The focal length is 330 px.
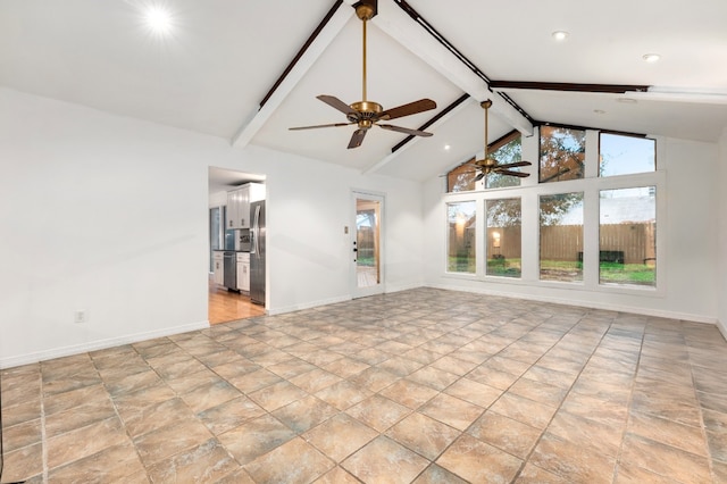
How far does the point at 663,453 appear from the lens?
6.46 ft

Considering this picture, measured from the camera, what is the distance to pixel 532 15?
279cm

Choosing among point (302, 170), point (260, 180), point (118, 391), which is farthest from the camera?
point (260, 180)

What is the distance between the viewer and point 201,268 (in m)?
4.55

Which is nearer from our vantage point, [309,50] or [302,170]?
[309,50]

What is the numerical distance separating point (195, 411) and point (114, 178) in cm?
292

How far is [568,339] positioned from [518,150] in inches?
162

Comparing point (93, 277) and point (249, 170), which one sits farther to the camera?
point (249, 170)

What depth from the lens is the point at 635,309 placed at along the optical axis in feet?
17.9

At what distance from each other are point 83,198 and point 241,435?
3.21m

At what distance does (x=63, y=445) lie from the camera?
203cm

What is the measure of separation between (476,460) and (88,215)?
14.2 feet

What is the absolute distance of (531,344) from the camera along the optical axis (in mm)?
3877

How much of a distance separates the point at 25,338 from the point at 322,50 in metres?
4.13

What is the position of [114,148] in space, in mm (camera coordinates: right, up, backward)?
(-2860, 1075, -3828)

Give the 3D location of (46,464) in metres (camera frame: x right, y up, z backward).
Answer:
(-1.78, -1.25, -1.87)

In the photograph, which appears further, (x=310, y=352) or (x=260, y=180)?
(x=260, y=180)

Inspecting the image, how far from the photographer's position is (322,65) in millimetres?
3828

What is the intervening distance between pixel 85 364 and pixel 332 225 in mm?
3962

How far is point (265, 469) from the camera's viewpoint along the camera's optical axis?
1.82m

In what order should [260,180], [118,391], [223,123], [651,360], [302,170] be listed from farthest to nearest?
1. [260,180]
2. [302,170]
3. [223,123]
4. [651,360]
5. [118,391]

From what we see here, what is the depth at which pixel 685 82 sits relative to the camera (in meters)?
3.28

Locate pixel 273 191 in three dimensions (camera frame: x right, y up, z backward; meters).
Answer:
(-1.45, 0.81, -5.36)
